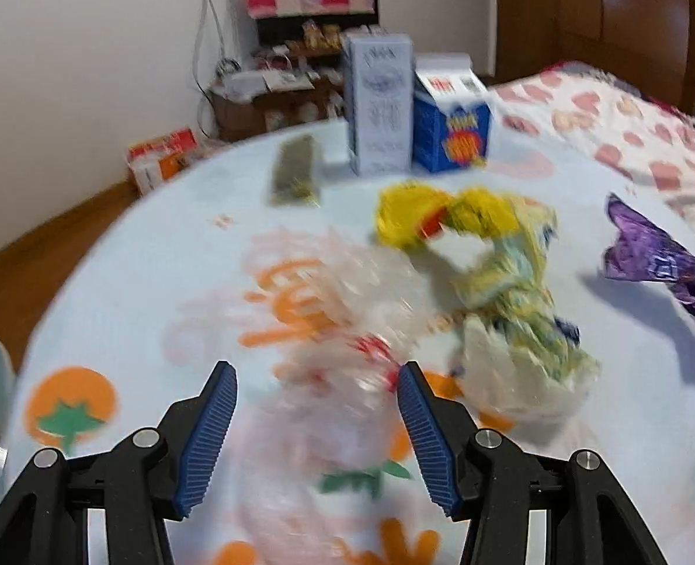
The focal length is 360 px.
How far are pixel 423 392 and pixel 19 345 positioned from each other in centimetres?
150.2

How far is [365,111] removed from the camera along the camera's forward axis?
295 millimetres

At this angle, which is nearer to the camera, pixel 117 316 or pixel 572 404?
pixel 572 404

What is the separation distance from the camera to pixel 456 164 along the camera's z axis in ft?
1.10

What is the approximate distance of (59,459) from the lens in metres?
0.05

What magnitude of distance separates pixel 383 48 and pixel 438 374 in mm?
259

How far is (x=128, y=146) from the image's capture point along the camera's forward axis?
1.58 meters

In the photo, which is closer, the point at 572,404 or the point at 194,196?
the point at 572,404

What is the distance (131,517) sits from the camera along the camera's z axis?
46 mm

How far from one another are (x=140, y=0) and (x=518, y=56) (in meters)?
3.71

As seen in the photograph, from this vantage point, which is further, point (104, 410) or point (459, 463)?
point (104, 410)

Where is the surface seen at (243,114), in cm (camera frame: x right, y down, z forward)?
(-49.1, -81.9, 156.8)

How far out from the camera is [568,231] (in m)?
0.26

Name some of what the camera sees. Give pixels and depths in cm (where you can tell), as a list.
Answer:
- blue carton [450, 124]: 30.3 cm
- crumpled yellow wrapper [491, 258]: 18.7 cm
- purple wrapper [654, 258]
- tall pale carton [377, 103]: 29.3 cm
- dark packet [295, 170]: 31.7 cm
- clear plastic bag [316, 410]

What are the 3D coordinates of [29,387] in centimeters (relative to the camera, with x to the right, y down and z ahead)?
(-19.3, 6.6, 14.9)

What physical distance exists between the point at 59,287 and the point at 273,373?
4.940ft

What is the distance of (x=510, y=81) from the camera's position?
11.188 ft

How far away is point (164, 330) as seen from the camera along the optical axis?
0.626 ft
